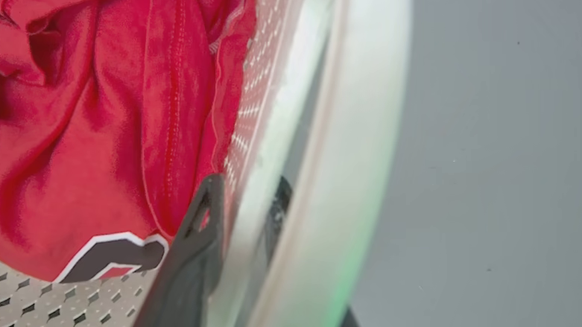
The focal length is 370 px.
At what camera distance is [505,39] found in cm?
30.4

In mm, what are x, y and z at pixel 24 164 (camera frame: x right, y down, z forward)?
(-121, 0, 151)

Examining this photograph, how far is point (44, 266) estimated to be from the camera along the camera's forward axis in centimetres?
15.3

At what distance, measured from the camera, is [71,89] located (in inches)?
6.13

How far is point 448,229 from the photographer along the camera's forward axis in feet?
0.94

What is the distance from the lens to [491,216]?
0.29 metres

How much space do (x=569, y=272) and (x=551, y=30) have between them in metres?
0.19

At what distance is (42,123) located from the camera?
0.503 ft

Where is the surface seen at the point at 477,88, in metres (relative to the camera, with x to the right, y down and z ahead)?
(0.138, -0.057, 0.295)

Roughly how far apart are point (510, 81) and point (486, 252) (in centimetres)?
13.1

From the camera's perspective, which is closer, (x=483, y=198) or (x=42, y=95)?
(x=42, y=95)

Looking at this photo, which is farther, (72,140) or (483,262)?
(483,262)

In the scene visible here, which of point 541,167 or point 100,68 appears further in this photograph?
point 541,167

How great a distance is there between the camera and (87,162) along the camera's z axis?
15.5cm

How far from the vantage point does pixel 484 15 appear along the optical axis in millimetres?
298

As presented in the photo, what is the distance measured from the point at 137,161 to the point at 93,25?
0.228 ft

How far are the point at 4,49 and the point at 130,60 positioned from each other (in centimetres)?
5.6

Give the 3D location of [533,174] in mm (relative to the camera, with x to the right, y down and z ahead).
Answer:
(182, 8, 303)

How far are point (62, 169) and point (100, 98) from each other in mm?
38

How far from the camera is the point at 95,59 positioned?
163mm

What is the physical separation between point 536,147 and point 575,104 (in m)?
0.05
